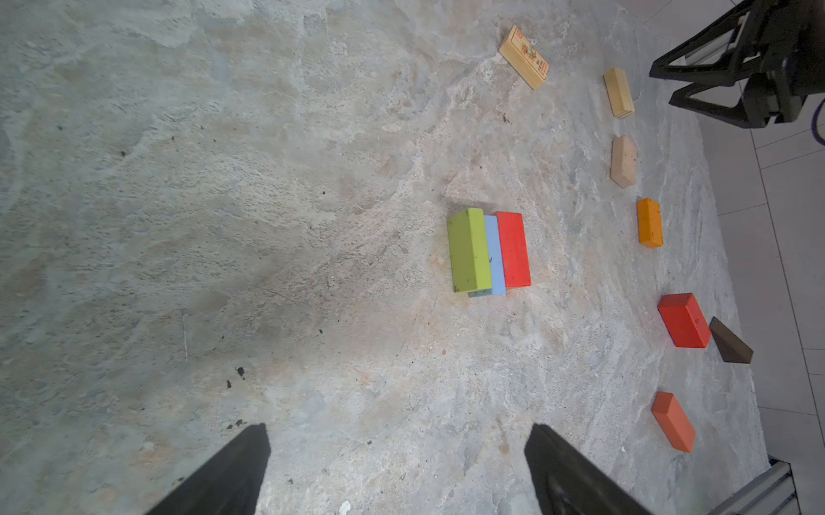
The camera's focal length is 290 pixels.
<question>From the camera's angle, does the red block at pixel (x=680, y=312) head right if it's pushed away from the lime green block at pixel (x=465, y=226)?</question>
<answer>yes</answer>
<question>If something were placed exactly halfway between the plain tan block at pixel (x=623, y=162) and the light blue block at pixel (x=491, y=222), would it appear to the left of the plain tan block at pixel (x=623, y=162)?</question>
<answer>yes</answer>
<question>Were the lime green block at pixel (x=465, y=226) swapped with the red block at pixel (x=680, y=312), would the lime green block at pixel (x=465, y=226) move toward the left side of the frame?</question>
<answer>no</answer>
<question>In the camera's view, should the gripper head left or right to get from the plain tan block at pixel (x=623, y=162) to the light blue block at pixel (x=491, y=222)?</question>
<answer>left</answer>
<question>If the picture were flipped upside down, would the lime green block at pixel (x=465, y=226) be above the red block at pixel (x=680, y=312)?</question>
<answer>no</answer>
